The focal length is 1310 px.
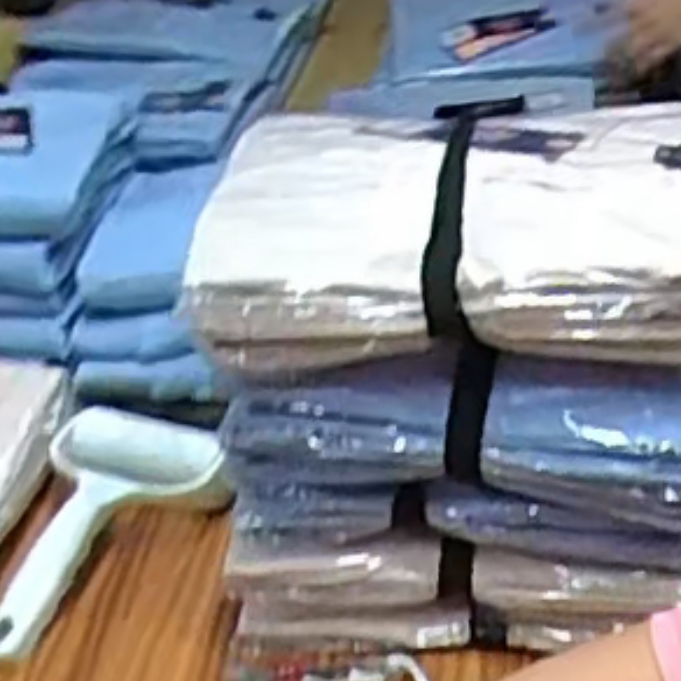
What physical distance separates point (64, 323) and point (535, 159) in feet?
1.289

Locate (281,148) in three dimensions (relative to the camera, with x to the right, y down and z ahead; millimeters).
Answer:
(-30, -100, 702)

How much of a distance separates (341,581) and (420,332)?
0.167 meters

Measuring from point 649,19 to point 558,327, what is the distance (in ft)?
2.443

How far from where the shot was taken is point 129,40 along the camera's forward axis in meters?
1.345

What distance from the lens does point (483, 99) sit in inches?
50.49

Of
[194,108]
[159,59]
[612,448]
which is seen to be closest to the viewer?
[612,448]

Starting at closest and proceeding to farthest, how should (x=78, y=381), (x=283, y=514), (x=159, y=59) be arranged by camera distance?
(x=283, y=514) < (x=78, y=381) < (x=159, y=59)

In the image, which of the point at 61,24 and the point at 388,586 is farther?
the point at 61,24

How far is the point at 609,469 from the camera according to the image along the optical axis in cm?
63.8

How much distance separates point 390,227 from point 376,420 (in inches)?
3.94

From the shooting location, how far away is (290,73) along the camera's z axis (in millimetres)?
1420

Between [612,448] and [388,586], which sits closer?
[612,448]

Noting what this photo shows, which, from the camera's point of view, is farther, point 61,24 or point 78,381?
point 61,24

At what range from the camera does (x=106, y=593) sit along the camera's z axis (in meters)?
0.777

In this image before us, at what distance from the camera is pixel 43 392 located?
895 mm

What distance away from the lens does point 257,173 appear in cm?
68.4

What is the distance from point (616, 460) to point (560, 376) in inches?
2.03

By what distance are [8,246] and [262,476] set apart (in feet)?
1.016

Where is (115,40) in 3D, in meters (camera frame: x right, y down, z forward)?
(-0.220, -0.296, 1.353)

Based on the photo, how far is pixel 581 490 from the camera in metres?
0.652

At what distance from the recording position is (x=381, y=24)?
63.89 inches

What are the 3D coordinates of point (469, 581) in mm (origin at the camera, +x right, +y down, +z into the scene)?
(71, 133, 711)
